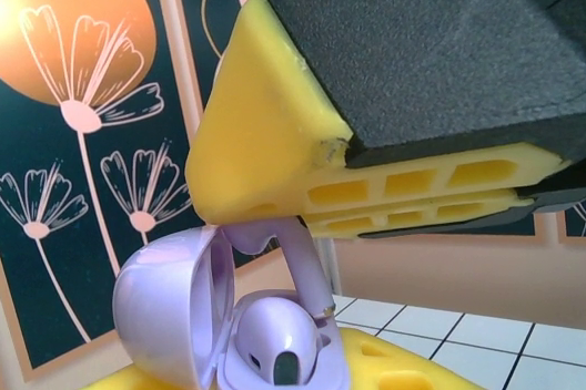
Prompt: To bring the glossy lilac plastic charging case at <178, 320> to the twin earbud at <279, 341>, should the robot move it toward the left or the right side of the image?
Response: right

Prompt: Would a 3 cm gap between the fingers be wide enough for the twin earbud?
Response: yep

